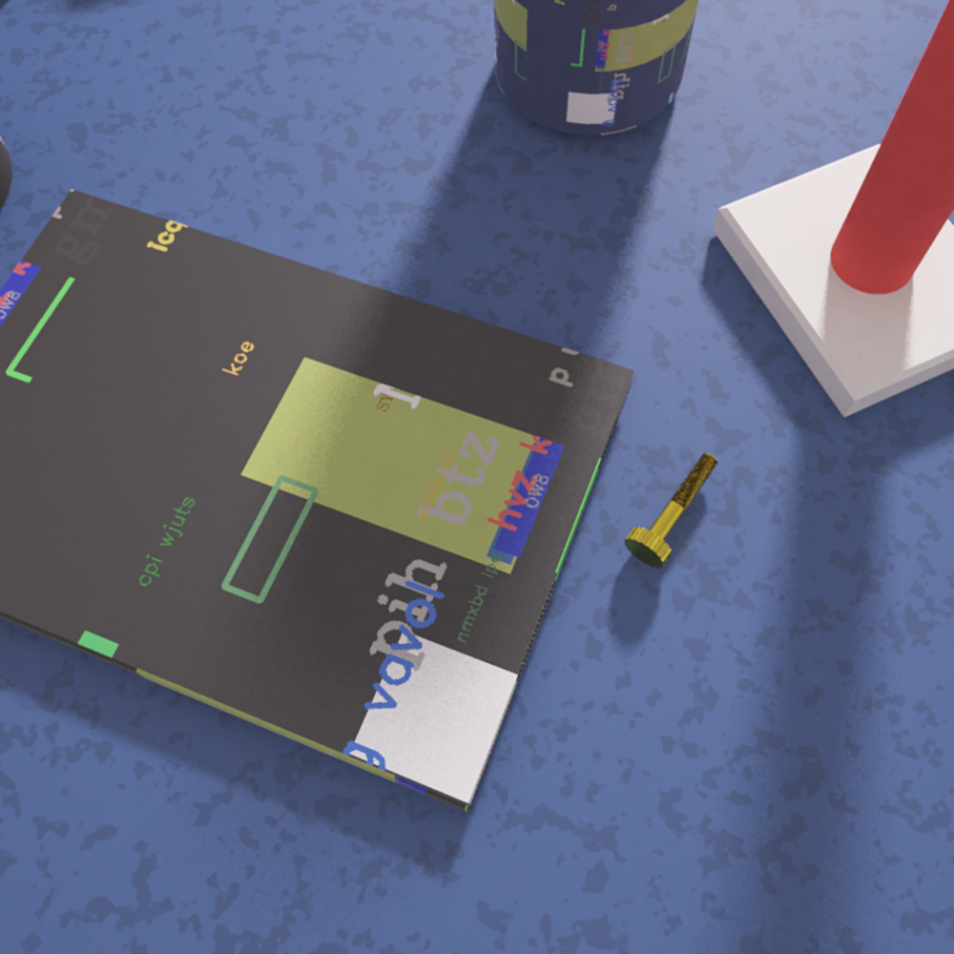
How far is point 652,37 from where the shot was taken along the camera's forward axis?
34.2 centimetres

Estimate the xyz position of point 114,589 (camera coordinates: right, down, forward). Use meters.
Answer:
(-0.111, 0.034, 0.305)

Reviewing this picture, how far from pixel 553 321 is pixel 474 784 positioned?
16.1cm

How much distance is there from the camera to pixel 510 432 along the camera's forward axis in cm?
32.3

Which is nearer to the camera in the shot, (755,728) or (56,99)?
(755,728)

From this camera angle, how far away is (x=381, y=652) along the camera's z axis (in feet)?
0.965

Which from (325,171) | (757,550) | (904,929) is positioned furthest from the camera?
(325,171)

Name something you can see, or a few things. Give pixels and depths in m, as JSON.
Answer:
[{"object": "bolt", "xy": [653, 539], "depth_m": 0.301}]

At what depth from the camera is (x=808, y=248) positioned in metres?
0.343

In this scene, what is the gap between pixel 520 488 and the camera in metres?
0.315

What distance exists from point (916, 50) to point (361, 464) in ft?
0.930

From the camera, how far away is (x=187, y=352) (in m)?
0.339

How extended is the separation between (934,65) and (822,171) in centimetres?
9.8

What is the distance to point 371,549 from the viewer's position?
0.308m

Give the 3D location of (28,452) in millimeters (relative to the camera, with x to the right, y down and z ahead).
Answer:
(-147, -8, 325)

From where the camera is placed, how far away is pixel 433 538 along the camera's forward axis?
30.9 centimetres

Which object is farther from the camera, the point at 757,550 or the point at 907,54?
the point at 907,54

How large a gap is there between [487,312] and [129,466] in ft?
0.435
